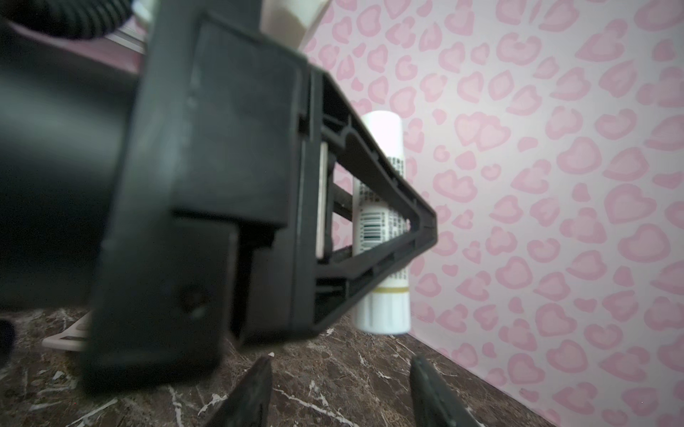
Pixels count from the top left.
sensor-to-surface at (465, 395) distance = 49.4 centimetres
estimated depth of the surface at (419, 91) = 60.3 centimetres
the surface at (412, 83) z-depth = 60.8 centimetres
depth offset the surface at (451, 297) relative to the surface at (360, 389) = 18.8 centimetres
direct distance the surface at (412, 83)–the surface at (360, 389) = 64.5 centimetres
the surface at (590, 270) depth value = 50.2 centimetres
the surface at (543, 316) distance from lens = 53.8 centimetres
